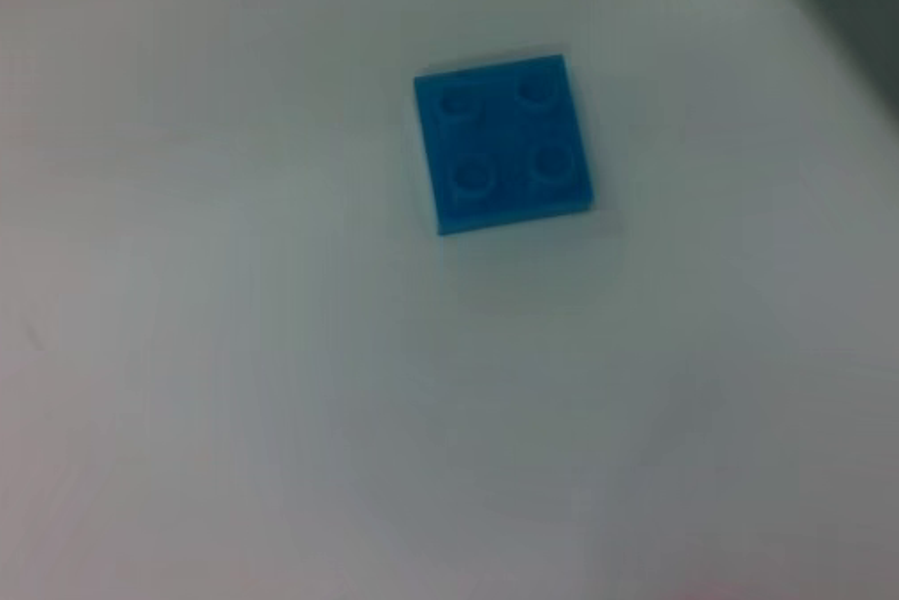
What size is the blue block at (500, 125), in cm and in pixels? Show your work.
Physical size ≈ 3.3 cm
Endpoints: (491, 65), (517, 222)
Size in the image = √((517 − 491)² + (222 − 65)²) = 159 px
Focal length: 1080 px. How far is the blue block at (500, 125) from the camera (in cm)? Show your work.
Distance = focal length × physical size ÷ size in the image = 1080 × 3.3 ÷ 159 = 22.4 cm
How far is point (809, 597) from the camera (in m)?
0.200
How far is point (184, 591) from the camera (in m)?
0.196
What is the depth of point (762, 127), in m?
0.227
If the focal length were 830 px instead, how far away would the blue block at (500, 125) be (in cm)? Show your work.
Distance = focal length × physical size ÷ size in the image = 830 × 3.3 ÷ 159 = 17.2 cm
